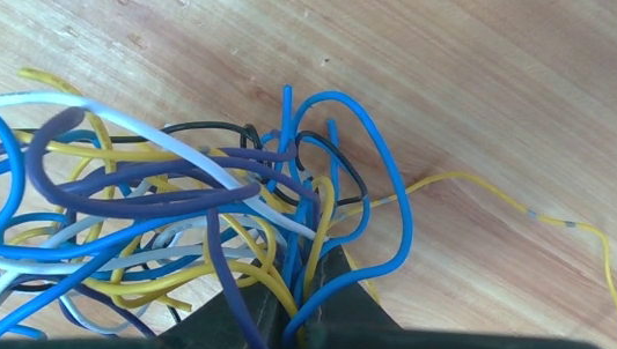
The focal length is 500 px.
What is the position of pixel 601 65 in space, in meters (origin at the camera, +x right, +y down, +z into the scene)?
(0.074, -0.028, 0.125)

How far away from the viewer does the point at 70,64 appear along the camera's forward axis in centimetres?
14.2

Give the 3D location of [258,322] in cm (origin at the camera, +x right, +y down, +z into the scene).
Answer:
(-0.8, 2.5, 8.3)

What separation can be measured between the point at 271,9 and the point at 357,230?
0.067 m

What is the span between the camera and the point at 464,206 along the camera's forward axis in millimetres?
147

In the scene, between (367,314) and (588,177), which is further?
(588,177)

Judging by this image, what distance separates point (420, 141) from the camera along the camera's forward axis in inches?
5.50

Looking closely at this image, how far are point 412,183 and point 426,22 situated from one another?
4.5 cm

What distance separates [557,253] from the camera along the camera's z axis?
15.0 cm

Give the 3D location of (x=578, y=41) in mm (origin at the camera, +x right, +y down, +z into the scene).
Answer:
(67, -33, 123)

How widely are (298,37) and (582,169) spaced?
3.43 inches

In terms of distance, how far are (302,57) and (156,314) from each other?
0.359 feet

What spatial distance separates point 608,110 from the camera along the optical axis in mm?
130

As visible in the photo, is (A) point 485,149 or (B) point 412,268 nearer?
(A) point 485,149

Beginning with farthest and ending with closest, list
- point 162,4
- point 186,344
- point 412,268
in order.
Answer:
point 412,268 → point 162,4 → point 186,344

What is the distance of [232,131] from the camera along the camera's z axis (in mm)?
145

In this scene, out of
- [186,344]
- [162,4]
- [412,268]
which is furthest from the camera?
[412,268]

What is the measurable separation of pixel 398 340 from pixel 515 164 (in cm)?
11.9

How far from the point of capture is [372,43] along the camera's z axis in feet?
0.425

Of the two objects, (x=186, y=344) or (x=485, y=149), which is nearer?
(x=186, y=344)

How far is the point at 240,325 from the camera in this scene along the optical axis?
78 mm

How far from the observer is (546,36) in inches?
4.87

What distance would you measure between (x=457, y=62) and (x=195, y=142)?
0.077m
